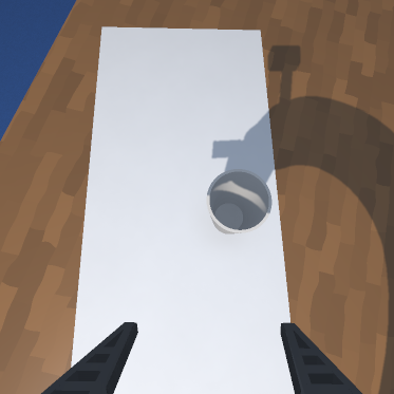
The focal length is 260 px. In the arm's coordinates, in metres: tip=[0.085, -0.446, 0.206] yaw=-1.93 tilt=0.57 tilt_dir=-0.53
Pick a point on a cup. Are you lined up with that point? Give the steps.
Cup: pixel (239, 202)
Where the gripper would land: (204, 282)
Offset right in the picture ≈ 0.047 m
Offset up in the picture ≈ 0.105 m
Picture right, in the arm's axes = (cos(yaw), sin(yaw)) = (cos(-1.93), sin(-1.93)) = (-0.352, -0.936)
Picture up, in the arm's axes = (-sin(yaw), cos(yaw)) = (0.936, -0.352)
Move = offset right × picture right + offset up × picture up = 0.047 × (-0.352, -0.936) + 0.105 × (0.936, -0.352) = (0.082, -0.081) m
Goal = tip + move = (0.085, -0.446) + (0.082, -0.081) = (0.167, -0.527) m
Distance to move = √(0.082² + (-0.081)²) = 0.115 m
Lined up (within 0.02 m)? 0.115 ≥ 0.02, so no
